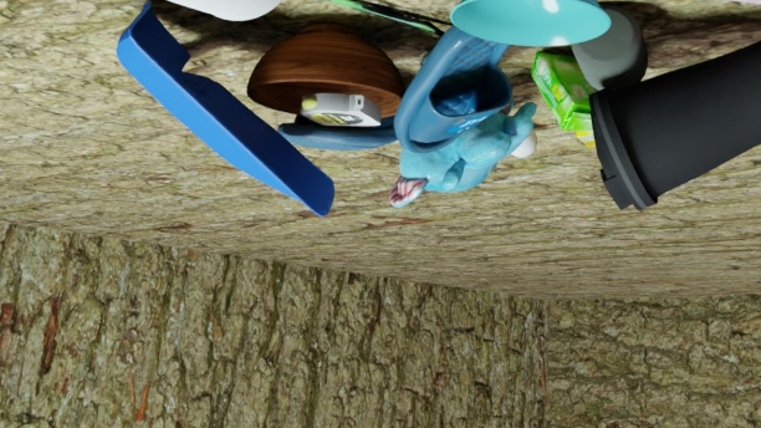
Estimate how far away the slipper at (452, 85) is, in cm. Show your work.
Opposite edges: (401, 99), (511, 99)
True size across the line of sight: about 9.8 cm
Size in pixels = 511 - 401 = 110 px
Focal length: about 1140 px
Depth = focal length * true size / size in pixels = 1140 * 9.8 / 110 = 101.6 cm
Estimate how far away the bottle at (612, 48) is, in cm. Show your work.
Opposite edges: (605, 7), (638, 82)
True size across the line of sight: about 7.1 cm
Size in pixels = sqrt((638 - 605)^2 + (82 - 7)^2) = 82 px
Depth = focal length * true size / size in pixels = 1140 * 7.1 / 82 = 98.7 cm
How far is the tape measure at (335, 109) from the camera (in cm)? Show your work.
Opposite edges: (301, 108), (379, 111)
True size across the line of sight: about 7.1 cm
Size in pixels = sqrt((379 - 301)^2 + (111 - 108)^2) = 78 px
Depth = focal length * true size / size in pixels = 1140 * 7.1 / 78 = 103.8 cm
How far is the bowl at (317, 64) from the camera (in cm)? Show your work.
Opposite edges: (249, 78), (406, 85)
True size across the line of sight: about 14.5 cm
Size in pixels = sqrt((406 - 249)^2 + (85 - 78)^2) = 157 px
Depth = focal length * true size / size in pixels = 1140 * 14.5 / 157 = 105.3 cm
